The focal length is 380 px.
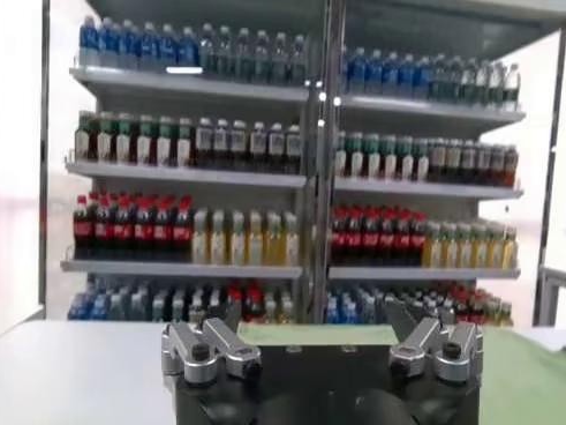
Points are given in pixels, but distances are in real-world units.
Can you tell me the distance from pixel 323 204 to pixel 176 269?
59.6cm

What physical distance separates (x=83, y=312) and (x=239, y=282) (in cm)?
60.8

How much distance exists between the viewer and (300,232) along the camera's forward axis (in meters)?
1.541

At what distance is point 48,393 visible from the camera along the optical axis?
449mm

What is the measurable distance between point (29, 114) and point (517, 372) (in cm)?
230.1

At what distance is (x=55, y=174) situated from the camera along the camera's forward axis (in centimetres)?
179.5

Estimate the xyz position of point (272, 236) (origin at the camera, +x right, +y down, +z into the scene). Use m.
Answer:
(-0.041, 0.094, 1.518)

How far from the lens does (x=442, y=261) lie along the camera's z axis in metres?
1.614

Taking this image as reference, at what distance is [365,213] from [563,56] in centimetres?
104.1

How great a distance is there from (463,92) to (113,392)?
1720 millimetres

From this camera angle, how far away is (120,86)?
152.2cm

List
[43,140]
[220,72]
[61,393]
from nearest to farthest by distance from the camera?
[61,393] < [43,140] < [220,72]

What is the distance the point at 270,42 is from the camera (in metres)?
1.593

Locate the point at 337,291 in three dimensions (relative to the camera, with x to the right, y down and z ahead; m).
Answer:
(0.250, 0.363, 1.737)

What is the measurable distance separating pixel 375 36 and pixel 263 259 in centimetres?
113.8

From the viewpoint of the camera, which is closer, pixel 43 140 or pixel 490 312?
pixel 43 140

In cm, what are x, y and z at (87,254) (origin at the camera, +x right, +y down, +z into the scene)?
(-72.7, 15.6, 141.5)

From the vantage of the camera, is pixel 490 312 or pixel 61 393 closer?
pixel 61 393

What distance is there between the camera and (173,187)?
1739mm

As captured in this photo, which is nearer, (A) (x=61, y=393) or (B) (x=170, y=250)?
(A) (x=61, y=393)

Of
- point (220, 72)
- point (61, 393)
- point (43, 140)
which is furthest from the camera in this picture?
point (220, 72)

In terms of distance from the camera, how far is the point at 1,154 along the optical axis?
77.67 inches

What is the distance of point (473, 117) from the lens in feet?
5.405
